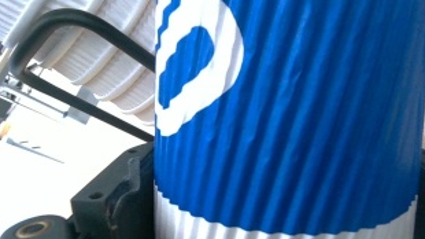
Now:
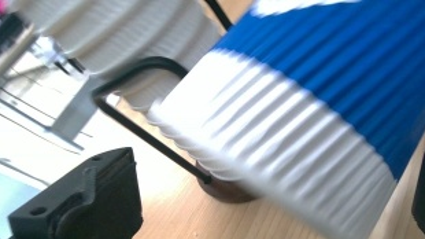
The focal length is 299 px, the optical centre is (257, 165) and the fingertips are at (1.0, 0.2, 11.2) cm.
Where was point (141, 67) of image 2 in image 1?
[49, 24]
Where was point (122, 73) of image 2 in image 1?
[29, 33]
